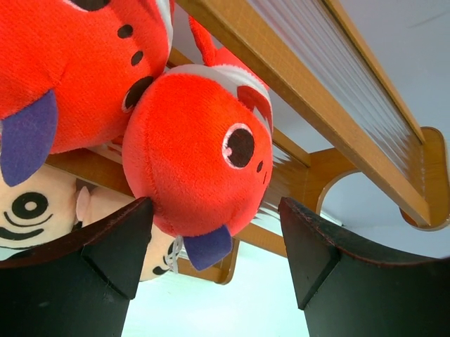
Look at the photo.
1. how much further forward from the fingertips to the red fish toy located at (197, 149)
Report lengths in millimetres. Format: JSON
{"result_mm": 11}
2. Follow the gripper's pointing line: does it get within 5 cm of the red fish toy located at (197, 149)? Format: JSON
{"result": true}
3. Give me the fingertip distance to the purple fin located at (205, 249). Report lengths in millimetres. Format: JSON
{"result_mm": 30}
